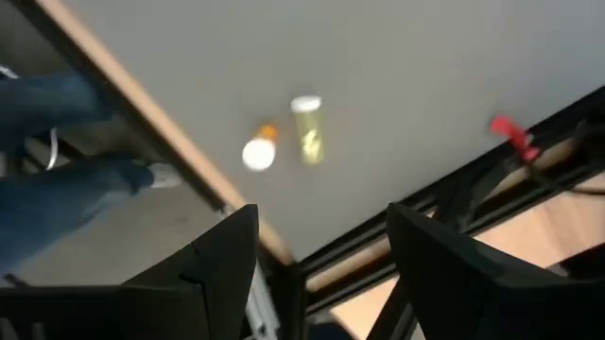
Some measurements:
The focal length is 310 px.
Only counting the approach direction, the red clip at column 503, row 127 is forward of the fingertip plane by 19.1 cm.
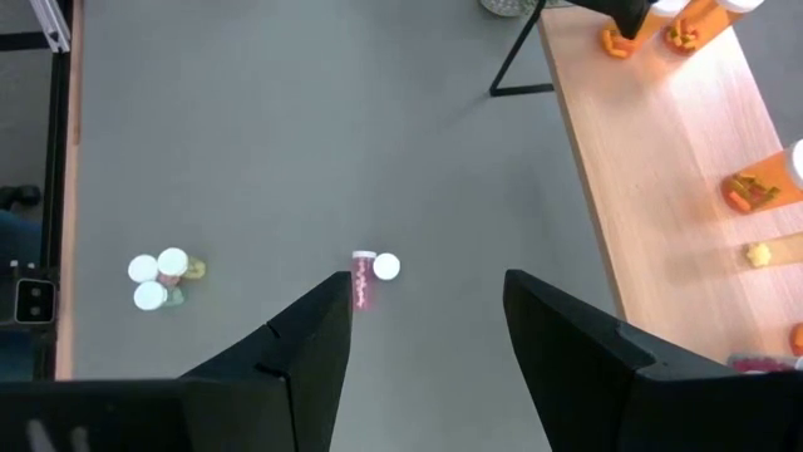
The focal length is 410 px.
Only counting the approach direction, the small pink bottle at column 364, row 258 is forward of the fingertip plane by 31.5 cm.
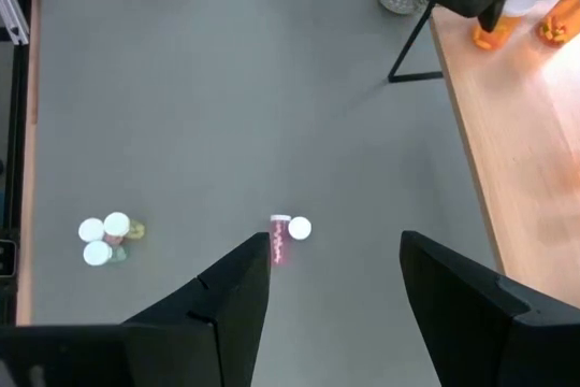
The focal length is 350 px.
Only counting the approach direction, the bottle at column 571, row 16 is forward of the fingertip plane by 29.9 cm.
